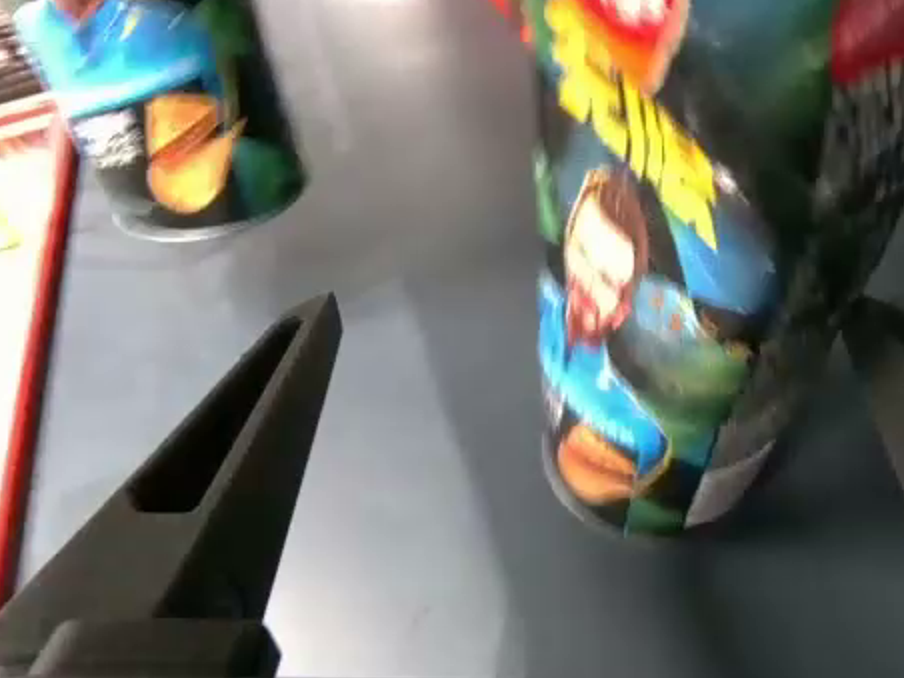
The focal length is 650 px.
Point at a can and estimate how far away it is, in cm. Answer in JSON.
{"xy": [141, 45], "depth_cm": 19.2}
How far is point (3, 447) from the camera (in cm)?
23.8
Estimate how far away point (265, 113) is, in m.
0.227
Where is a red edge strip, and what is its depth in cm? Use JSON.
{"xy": [13, 501], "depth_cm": 22.4}
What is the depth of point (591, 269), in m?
0.118
